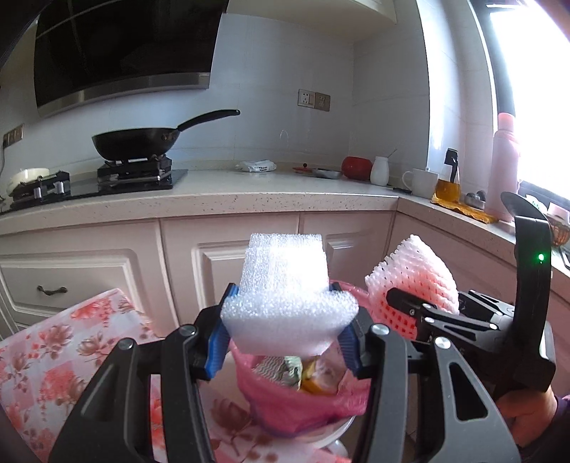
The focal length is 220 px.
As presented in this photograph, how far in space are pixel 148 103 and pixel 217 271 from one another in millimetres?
802

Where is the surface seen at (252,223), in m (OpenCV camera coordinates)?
(-0.065, -0.023, 0.438)

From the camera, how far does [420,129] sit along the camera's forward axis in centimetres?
64.0

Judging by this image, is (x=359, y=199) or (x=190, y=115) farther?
(x=190, y=115)

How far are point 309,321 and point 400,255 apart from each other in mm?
147

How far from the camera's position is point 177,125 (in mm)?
765

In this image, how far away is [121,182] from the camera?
461 millimetres

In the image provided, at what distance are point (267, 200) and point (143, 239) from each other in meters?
0.259

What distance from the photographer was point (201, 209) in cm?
37.0

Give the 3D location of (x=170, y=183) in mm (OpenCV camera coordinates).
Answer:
(-252, -113, 433)

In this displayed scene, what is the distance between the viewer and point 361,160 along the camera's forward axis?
830mm

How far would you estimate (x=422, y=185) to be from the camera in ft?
1.931

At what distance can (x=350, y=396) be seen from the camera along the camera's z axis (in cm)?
16.1

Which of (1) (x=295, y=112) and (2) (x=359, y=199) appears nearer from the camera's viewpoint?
(2) (x=359, y=199)

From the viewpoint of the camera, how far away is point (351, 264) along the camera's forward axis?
0.587 metres

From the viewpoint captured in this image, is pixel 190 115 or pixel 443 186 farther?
pixel 190 115

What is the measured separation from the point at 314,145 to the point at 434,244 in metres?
0.763
